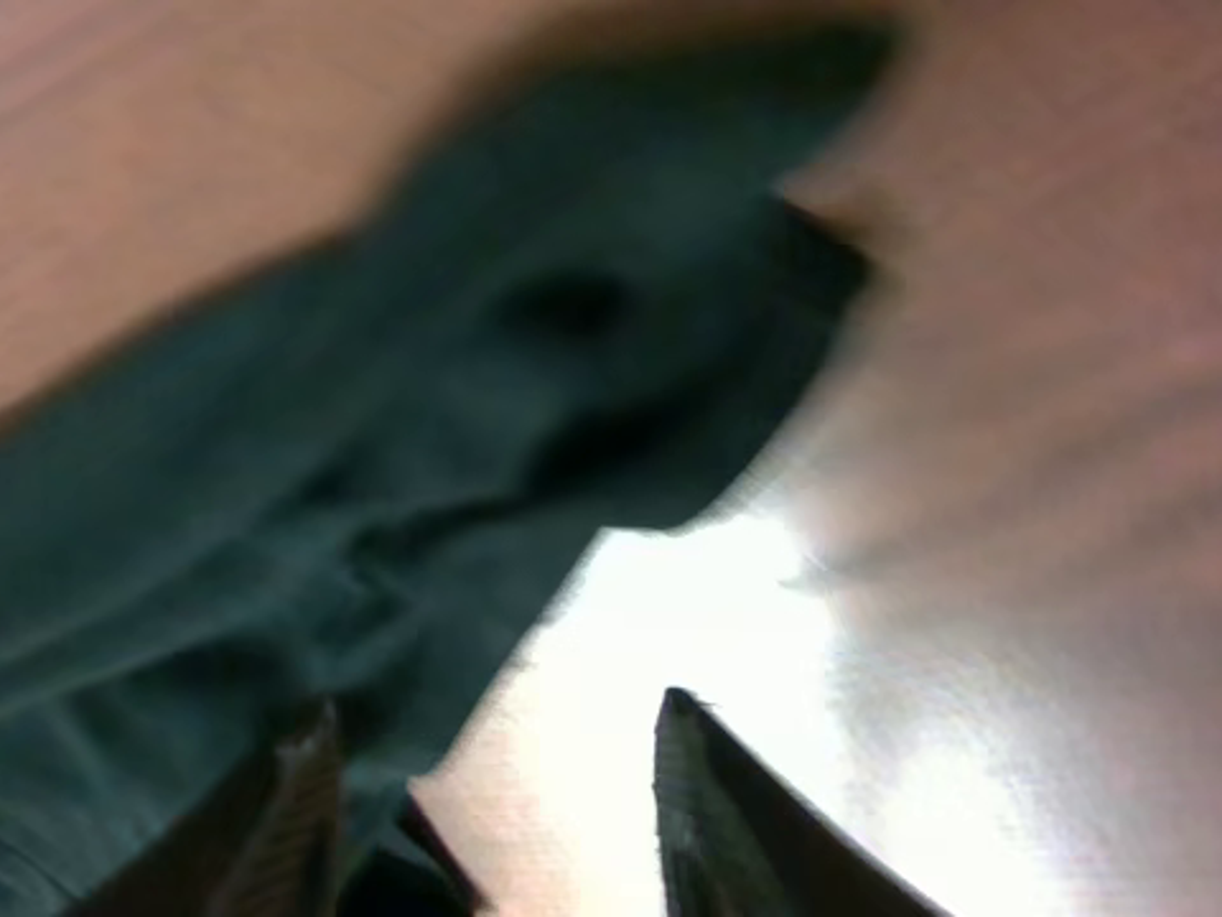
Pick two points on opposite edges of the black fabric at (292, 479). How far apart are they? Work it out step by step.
Real span ~ 14.7 cm
Edges: (183, 315), (457, 727)
Span in pixels = sqrt((457 - 183)**2 + (727 - 315)**2) = 495 px
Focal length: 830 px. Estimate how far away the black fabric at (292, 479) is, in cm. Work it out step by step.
Distance = focal length * real span / span in pixels = 830 * 14.7 / 495 = 24.6 cm
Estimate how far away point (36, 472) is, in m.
0.274
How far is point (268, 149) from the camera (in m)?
0.208
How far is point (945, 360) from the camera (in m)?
0.169
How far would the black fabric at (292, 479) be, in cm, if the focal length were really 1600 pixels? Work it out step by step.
Distance = focal length * real span / span in pixels = 1600 * 14.7 / 495 = 47.5 cm
